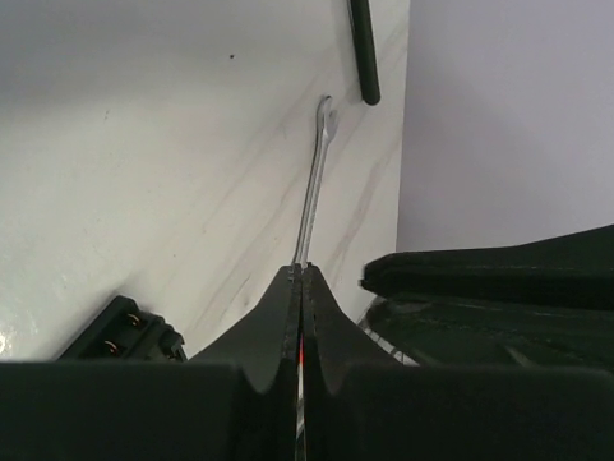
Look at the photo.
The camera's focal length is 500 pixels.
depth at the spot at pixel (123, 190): 0.218 m
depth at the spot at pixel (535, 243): 0.148 m
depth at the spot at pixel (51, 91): 0.177 m
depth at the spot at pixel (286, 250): 0.382 m
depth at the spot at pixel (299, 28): 0.350 m
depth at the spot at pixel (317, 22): 0.376 m
